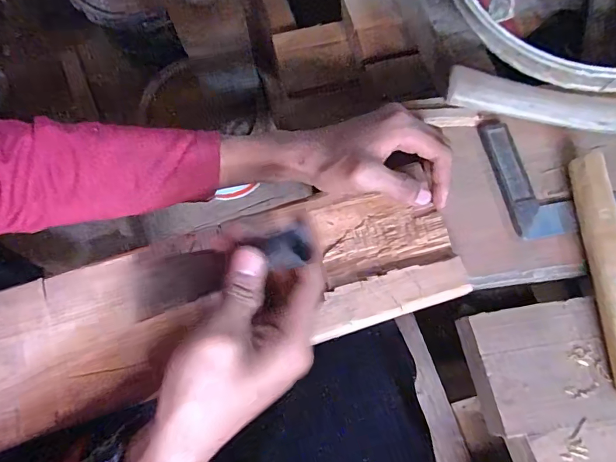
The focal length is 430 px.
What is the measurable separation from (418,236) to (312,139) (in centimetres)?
11.9

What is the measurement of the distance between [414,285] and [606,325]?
0.16 meters

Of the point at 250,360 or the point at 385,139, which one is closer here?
the point at 250,360

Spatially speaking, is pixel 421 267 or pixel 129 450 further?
pixel 421 267

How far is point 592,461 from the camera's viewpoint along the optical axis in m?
0.32

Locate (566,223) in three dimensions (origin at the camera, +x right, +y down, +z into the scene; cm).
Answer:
(22.8, -0.7, 37.7)

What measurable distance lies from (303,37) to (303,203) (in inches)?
15.25

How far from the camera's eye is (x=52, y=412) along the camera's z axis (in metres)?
0.31

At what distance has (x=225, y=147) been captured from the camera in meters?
0.34

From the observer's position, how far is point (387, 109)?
351 mm

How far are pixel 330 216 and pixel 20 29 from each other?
1405 mm

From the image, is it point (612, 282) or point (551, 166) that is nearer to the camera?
point (612, 282)

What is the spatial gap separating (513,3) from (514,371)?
0.28m

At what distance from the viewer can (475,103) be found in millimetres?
405

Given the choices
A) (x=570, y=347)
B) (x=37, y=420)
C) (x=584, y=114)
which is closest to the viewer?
(x=37, y=420)

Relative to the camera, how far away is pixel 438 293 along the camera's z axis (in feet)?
1.11

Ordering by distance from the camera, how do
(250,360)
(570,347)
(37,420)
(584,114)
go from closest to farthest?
(250,360) < (37,420) < (570,347) < (584,114)

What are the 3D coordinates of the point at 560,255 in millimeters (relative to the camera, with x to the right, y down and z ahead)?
(218, 21, 370)

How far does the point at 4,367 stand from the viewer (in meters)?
0.32

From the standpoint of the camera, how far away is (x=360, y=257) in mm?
357

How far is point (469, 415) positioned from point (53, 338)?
468mm

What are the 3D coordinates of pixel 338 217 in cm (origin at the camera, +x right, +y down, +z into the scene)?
(2.6, -1.2, 36.4)

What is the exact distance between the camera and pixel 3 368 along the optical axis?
32.0cm
